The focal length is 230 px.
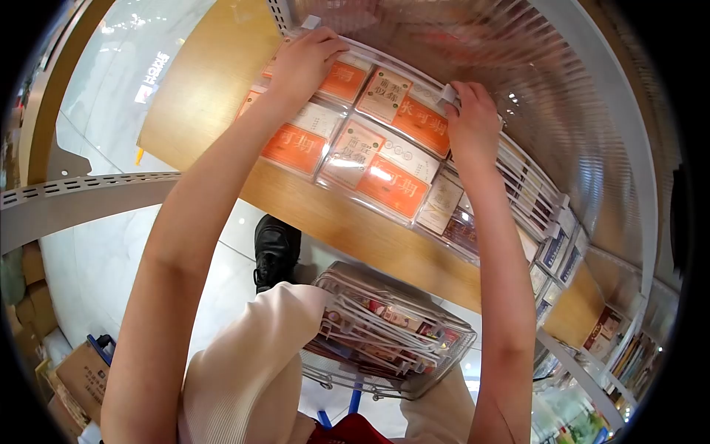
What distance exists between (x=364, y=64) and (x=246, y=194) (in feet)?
0.97

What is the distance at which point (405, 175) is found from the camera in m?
0.29

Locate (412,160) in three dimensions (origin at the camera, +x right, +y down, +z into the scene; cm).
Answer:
(9.5, -8.3, 29.0)

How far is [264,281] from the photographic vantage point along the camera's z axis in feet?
1.39

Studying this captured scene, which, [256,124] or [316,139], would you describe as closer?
[256,124]

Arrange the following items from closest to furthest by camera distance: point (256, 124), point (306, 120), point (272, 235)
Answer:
1. point (256, 124)
2. point (306, 120)
3. point (272, 235)

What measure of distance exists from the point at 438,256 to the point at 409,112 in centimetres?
27.4

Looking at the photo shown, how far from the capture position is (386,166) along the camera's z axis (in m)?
0.29

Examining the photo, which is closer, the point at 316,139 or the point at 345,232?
the point at 316,139

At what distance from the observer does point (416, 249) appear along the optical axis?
1.351ft

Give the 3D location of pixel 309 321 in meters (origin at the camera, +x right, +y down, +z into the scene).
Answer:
(-0.048, 0.147, 0.312)

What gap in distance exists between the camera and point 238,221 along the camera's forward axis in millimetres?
517

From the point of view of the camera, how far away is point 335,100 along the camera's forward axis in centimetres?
27.5

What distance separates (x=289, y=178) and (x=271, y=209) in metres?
0.07

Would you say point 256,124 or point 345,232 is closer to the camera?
point 256,124

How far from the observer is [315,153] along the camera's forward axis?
29.0 cm

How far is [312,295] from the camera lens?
34.9 centimetres

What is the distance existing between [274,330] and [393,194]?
0.23 m

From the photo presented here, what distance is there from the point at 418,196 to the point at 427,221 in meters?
0.04

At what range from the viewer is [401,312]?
41.8cm

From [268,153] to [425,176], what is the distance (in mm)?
218

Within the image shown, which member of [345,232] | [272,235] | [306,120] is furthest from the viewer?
[272,235]

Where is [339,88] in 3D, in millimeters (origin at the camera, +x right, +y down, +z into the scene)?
(-3, -181, 271)
